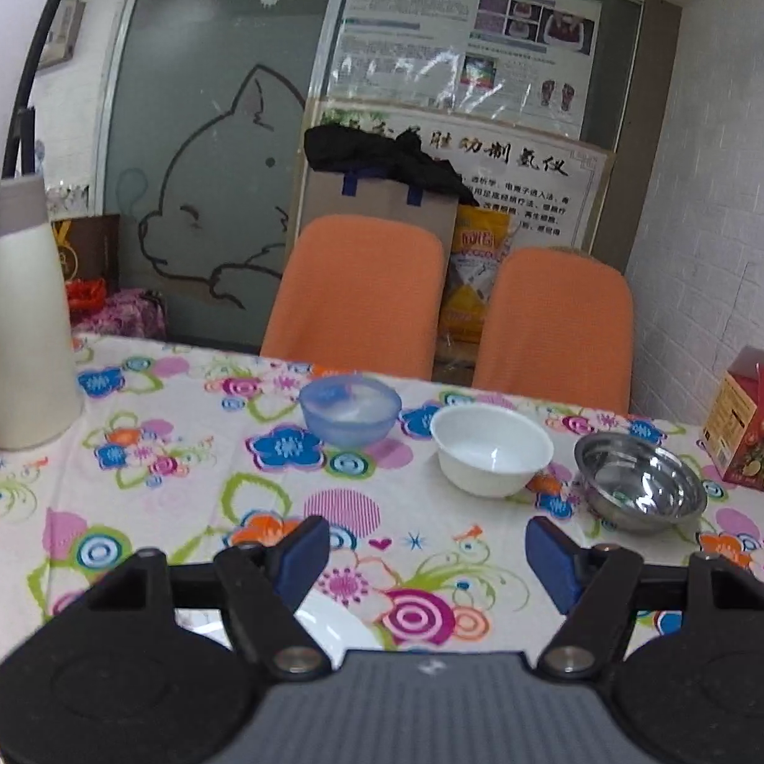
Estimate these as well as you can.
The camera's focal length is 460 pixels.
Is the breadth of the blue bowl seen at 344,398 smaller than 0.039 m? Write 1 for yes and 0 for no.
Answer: 0
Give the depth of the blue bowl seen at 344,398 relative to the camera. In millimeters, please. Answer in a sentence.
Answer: The blue bowl seen at 344,398 has a depth from the camera of 470 mm.
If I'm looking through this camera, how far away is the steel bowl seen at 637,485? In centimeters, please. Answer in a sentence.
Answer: The steel bowl seen at 637,485 is at a depth of 42.9 cm.
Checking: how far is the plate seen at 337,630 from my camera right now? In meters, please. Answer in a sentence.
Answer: The depth of the plate seen at 337,630 is 0.218 m.
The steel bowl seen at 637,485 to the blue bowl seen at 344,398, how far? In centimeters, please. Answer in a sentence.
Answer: A straight line from the steel bowl seen at 637,485 to the blue bowl seen at 344,398 would be 31.1 cm long.
